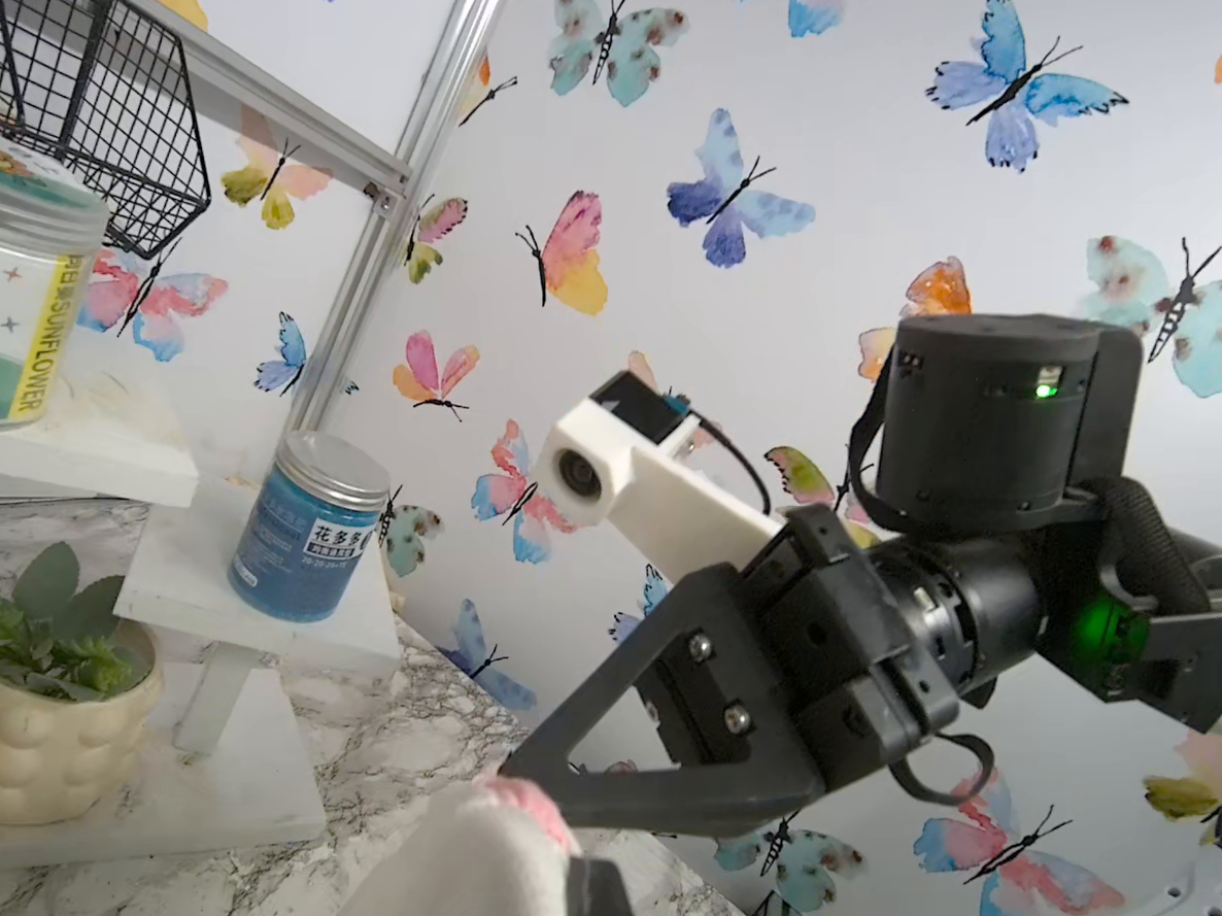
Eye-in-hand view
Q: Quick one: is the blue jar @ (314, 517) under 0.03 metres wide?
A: nope
